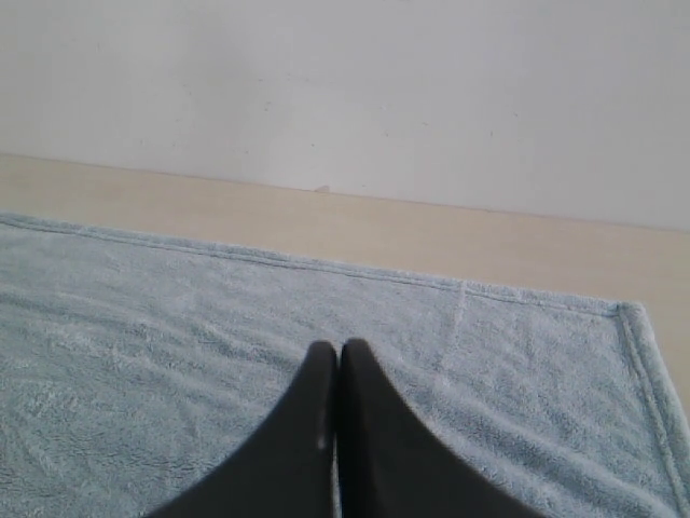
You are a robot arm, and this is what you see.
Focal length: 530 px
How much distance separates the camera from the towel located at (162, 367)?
409 millimeters

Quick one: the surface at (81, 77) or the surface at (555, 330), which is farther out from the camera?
The surface at (81, 77)

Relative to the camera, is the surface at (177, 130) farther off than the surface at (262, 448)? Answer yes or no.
Yes

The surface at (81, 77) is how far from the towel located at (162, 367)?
508 millimeters

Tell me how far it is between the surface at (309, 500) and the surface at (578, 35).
593 millimeters

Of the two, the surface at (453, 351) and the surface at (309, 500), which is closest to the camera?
The surface at (309, 500)

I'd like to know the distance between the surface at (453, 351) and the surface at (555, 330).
94 millimeters

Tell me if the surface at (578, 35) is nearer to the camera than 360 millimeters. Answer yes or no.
No

